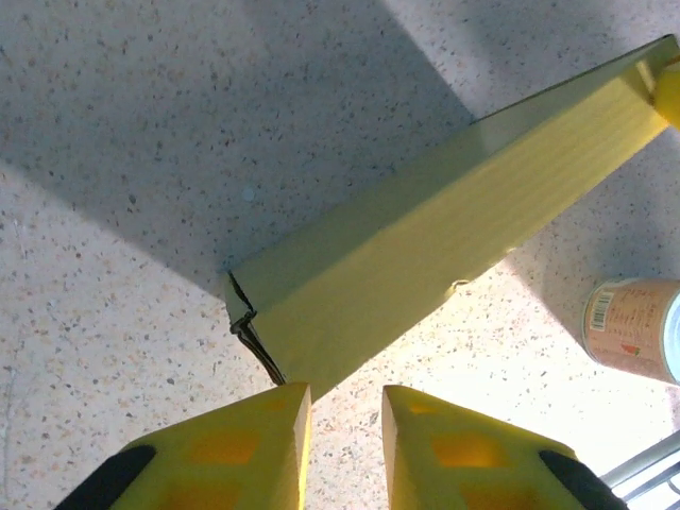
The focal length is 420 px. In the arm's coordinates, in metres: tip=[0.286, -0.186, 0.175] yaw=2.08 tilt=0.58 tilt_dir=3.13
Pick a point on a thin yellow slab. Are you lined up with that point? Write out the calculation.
Thin yellow slab: at (332, 294)
Where the gripper would land: (314, 372)
Error right in the picture ~ 0.005 m
Error up in the picture ~ 0.023 m
Picture right, in the arm's axes = (cos(yaw), sin(yaw)) = (cos(2.08), sin(2.08)) = (-0.487, 0.873)
Picture up, in the arm's axes = (-sin(yaw), cos(yaw)) = (-0.873, -0.487)
Move = error right * picture right + error up * picture up = 0.005 * (-0.487, 0.873) + 0.023 * (-0.873, -0.487) = (-0.023, -0.007) m
Target = tip + move = (0.286, -0.186) + (-0.023, -0.007) = (0.263, -0.193) m
Length of the move = sqrt((-0.023)**2 + (-0.007)**2) = 0.024 m
Lined up (within 0.02 m)? 0.024 >= 0.02, so no
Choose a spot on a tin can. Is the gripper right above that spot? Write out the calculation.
Tin can: at (631, 316)
Where the gripper would land: (314, 372)
Error right in the picture ~ 0.240 m
Error up in the picture ~ -0.002 m
Picture right, in the arm's axes = (cos(yaw), sin(yaw)) = (cos(2.08), sin(2.08)) = (-0.487, 0.873)
Picture up, in the arm's axes = (-sin(yaw), cos(yaw)) = (-0.873, -0.487)
Move = error right * picture right + error up * picture up = 0.240 * (-0.487, 0.873) + (-0.002) * (-0.873, -0.487) = (-0.115, 0.210) m
Target = tip + move = (0.286, -0.186) + (-0.115, 0.210) = (0.171, 0.024) m
Length of the move = sqrt((-0.115)**2 + 0.210**2) = 0.239 m
Lined up (within 0.02 m)? 0.239 >= 0.02, so no
